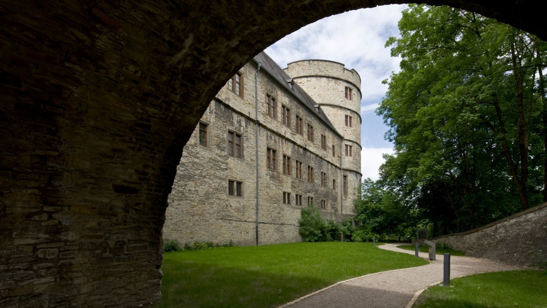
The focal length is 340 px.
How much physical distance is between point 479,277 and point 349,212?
28046 mm

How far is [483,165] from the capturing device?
19.1 metres

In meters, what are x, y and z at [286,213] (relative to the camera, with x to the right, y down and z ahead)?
(0.94, 4.14, 23.94)

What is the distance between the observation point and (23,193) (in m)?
4.53

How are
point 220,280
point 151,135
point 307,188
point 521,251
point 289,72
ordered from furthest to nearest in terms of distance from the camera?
point 289,72
point 307,188
point 521,251
point 220,280
point 151,135

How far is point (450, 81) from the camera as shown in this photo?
1425 cm

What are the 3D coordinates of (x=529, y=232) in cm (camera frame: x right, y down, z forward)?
(860, 265, 1152)

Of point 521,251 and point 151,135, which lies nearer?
point 151,135

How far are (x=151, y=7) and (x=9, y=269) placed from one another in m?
3.82

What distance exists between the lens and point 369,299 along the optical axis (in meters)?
6.54

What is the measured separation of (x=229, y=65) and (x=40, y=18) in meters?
2.48

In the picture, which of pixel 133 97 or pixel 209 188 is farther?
pixel 209 188

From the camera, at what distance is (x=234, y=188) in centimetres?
1822

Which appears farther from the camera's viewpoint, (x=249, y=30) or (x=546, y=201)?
(x=546, y=201)

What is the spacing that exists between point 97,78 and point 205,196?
11.6m

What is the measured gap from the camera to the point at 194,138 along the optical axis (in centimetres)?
1539

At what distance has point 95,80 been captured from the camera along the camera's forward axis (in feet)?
15.5

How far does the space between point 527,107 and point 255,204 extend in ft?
47.0

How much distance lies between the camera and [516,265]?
1177cm

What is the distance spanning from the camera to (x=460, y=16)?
1405 cm

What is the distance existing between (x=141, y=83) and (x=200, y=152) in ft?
35.5

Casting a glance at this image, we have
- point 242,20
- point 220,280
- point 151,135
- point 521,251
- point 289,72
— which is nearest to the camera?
point 242,20

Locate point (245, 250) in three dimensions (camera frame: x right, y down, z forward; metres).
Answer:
(-1.22, 4.18, 14.91)
